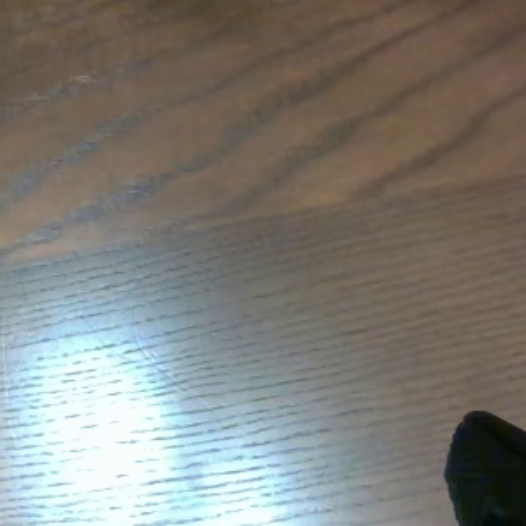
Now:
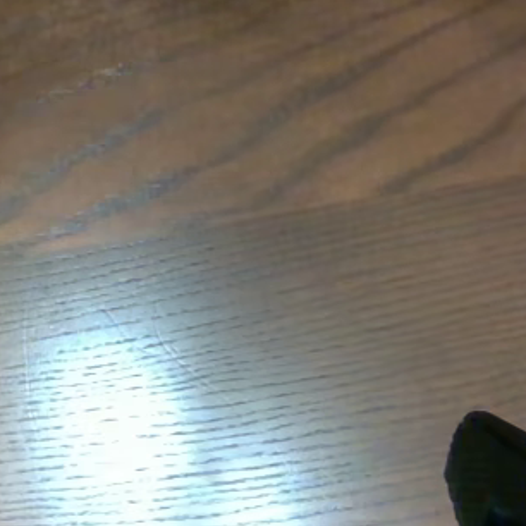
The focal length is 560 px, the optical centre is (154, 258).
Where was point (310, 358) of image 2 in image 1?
[288, 362]
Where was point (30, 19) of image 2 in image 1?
[4, 26]
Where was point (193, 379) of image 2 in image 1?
[172, 384]
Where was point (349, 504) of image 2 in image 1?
[329, 506]
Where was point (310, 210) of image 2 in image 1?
[286, 215]
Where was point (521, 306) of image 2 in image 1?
[494, 308]
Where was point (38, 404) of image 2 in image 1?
[18, 412]
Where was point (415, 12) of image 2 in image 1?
[385, 19]
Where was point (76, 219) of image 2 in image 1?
[53, 225]
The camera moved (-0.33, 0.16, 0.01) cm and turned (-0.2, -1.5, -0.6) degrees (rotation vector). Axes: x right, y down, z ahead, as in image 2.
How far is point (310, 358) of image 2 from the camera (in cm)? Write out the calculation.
Same point in image 1: (288, 362)
Lens distortion: small
With the camera's turn undone = (288, 362) rotated by (0.2, 1.5, 0.6) degrees = (302, 362)
Parallax in x = 302 - 310 = -8 px, too small to triangulate
Depth ≈ 22.7 cm
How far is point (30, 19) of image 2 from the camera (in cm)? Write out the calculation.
Same point in image 1: (4, 26)
Lens distortion: small
With the camera's turn undone = (4, 26) rotated by (0.2, 1.5, 0.6) degrees = (22, 24)
Parallax in x = 22 - 30 = -8 px, too small to triangulate
Depth ≈ 21.2 cm
